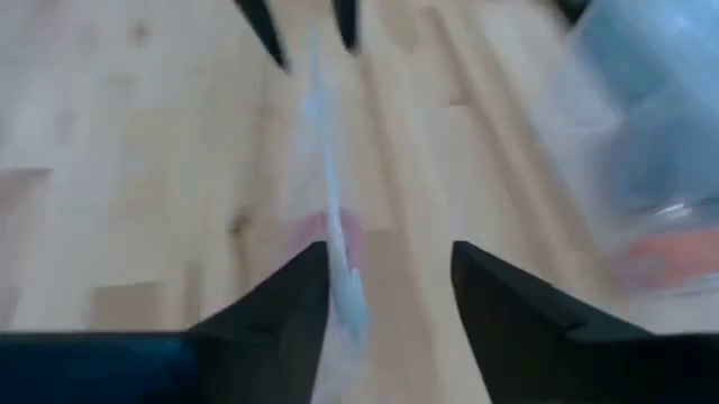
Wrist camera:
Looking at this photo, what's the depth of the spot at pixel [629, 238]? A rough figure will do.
31cm

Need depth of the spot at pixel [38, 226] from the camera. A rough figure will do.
26cm

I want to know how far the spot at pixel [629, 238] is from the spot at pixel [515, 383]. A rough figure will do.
31cm

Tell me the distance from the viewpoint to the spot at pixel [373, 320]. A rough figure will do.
26cm

